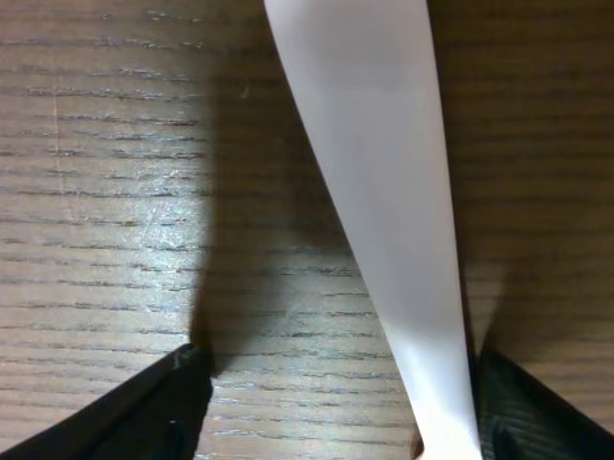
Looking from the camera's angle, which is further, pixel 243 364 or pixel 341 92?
pixel 243 364

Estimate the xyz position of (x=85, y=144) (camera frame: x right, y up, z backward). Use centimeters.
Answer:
(-3.9, 1.5, -7.9)

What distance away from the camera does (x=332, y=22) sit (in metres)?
0.064

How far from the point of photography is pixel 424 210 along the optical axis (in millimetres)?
76

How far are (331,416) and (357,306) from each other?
0.034 m

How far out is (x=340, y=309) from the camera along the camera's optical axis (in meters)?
0.090

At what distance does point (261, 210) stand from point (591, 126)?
60mm

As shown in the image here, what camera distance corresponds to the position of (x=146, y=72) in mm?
72

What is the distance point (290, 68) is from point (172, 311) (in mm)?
57

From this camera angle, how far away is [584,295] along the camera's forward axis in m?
0.083

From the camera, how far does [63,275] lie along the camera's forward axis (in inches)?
3.63

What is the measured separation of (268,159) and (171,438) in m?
0.057

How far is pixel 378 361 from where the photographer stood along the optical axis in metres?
0.096

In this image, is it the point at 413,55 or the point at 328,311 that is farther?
the point at 328,311

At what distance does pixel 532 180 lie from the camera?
0.242ft

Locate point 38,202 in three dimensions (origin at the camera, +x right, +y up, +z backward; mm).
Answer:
(-51, 5, -85)

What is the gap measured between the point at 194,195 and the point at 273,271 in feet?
0.070

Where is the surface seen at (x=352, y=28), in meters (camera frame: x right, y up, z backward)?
(0.007, 0.031, -0.064)

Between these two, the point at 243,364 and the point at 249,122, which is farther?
the point at 243,364

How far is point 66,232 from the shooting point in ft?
0.287
